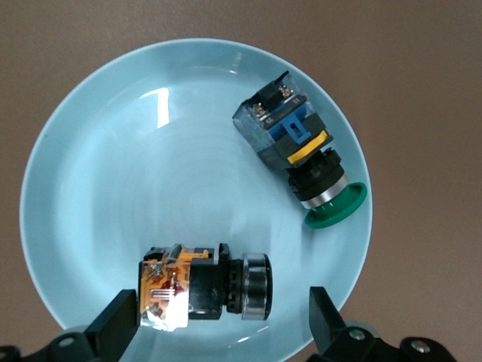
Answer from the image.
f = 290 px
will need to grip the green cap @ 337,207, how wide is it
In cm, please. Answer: About 1.2 centimetres, judging by the image.
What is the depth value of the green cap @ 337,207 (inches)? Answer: Roughly 6.1 inches.
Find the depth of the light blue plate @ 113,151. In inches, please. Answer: It's 6.4 inches away.
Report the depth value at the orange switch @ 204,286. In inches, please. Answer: That's 5.6 inches.
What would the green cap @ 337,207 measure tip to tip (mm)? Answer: Best guess, 36 millimetres.
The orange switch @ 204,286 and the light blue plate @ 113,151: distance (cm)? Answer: I'd say 9.0 centimetres.
